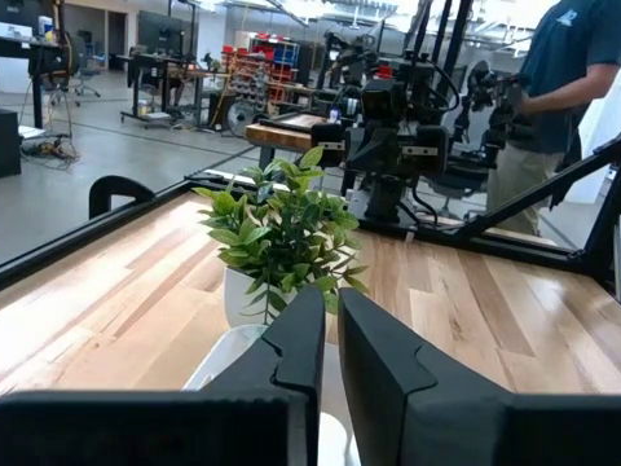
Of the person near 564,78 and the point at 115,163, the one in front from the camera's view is the person near 564,78.
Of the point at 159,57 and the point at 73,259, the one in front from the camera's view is the point at 73,259.
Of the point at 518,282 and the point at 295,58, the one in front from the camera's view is the point at 518,282.
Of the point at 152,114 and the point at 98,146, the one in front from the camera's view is the point at 98,146.
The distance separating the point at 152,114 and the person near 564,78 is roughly 4.3 m.
